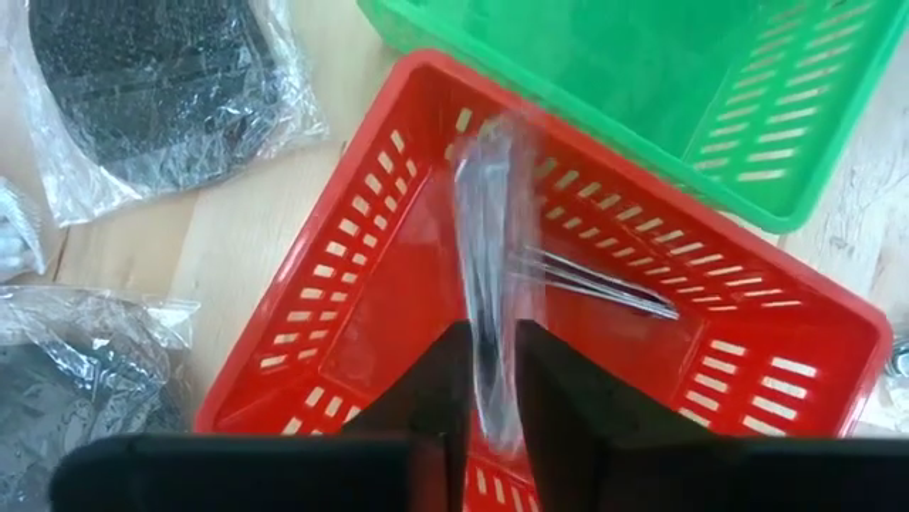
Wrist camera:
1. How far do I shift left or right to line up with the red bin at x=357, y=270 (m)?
0.044m to the left
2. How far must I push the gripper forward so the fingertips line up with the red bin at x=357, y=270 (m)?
Approximately 0.048m
